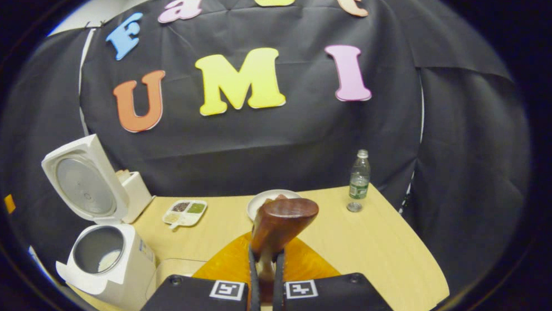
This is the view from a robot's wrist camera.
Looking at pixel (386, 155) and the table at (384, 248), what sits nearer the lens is the table at (384, 248).
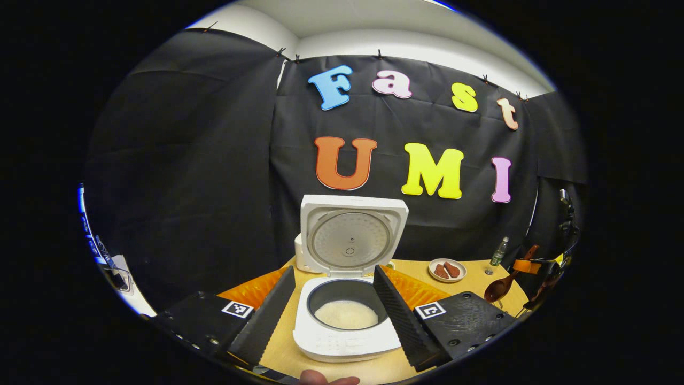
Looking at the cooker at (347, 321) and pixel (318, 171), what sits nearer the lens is the cooker at (347, 321).
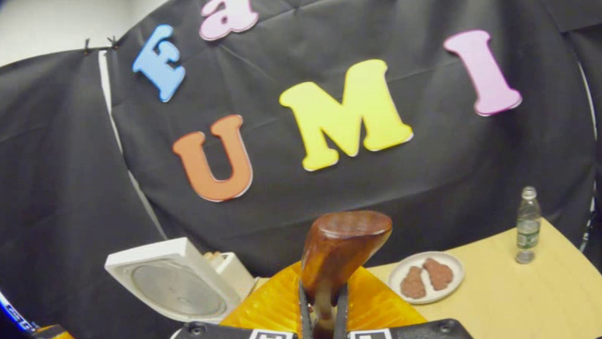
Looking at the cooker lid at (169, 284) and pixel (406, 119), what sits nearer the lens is the cooker lid at (169, 284).
